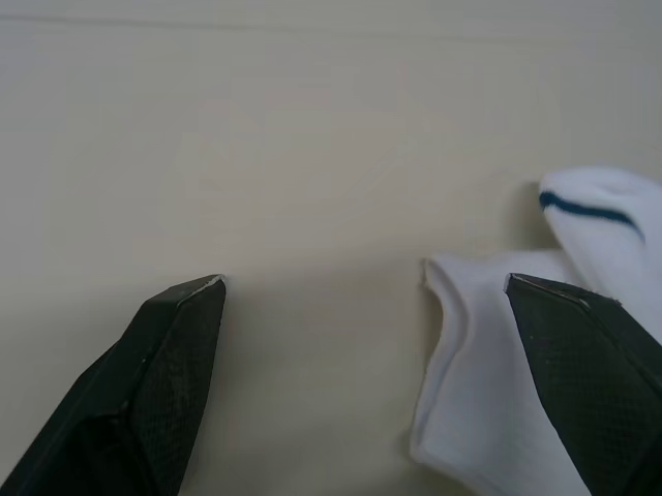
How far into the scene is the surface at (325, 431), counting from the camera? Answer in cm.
9.7 centimeters
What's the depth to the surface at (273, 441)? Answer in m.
0.093 meters
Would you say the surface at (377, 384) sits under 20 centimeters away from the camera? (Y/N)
Y
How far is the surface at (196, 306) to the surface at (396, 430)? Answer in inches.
2.2 inches
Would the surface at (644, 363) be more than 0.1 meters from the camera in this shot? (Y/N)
N
